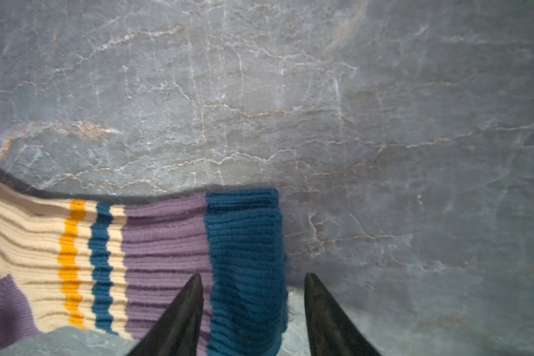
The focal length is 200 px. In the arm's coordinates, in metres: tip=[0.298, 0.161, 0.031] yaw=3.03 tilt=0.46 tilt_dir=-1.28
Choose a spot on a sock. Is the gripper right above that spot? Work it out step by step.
Sock: pixel (89, 265)
Spot straight below the gripper: (254, 282)
Error right in the picture ≈ -0.112 m
Error up in the picture ≈ -0.008 m (measured parallel to the ground, though from here the point appears above the landing spot)
Picture right, in the arm's axes = (cos(yaw), sin(yaw)) = (cos(3.03), sin(3.03)) = (-0.994, 0.111)
Picture up, in the arm's axes = (-sin(yaw), cos(yaw)) = (-0.111, -0.994)
Move = error right × picture right + error up × picture up = -0.112 × (-0.994, 0.111) + (-0.008) × (-0.111, -0.994) = (0.112, -0.004) m
Goal = tip + move = (0.298, 0.161) + (0.112, -0.004) = (0.410, 0.157) m
Distance to move = √(0.112² + (-0.004)²) = 0.112 m
Lined up (within 0.02 m)? 0.112 ≥ 0.02, so no
